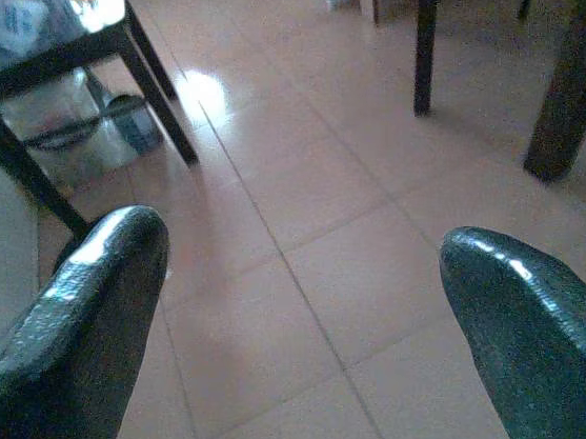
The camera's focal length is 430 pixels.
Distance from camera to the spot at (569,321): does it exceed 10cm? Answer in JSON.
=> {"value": false}
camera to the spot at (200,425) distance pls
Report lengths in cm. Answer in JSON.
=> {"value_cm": 74.4}
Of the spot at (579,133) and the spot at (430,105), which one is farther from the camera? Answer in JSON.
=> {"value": "spot at (430,105)"}
